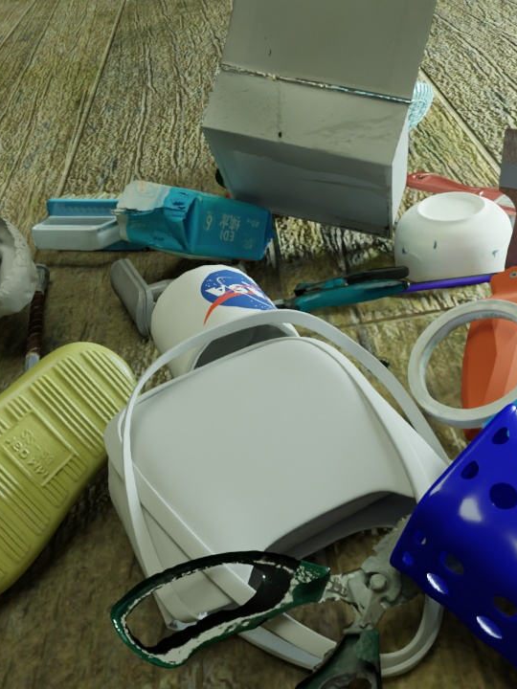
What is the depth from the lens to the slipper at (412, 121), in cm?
98.6
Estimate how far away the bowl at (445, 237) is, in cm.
77.5
